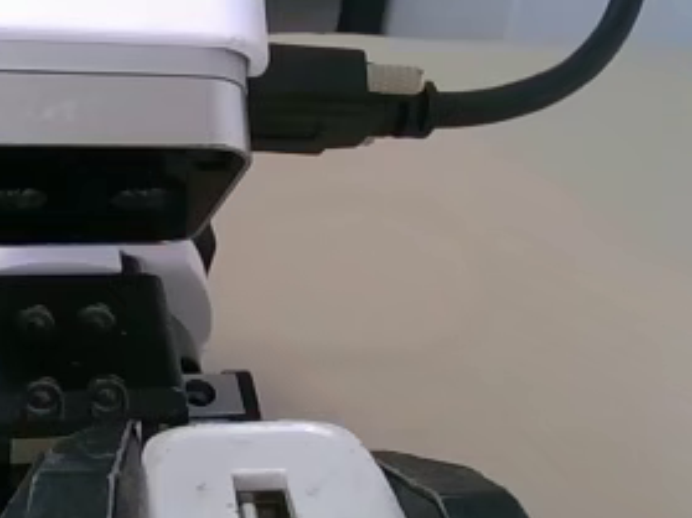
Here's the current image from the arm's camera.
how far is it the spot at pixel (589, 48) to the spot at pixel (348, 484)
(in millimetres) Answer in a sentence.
It's about 119 millimeters.
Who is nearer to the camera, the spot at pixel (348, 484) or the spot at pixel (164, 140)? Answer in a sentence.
The closer one is the spot at pixel (348, 484).
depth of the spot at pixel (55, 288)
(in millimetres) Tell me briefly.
Estimated at 161 millimeters.
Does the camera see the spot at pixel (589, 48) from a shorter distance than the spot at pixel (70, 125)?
no
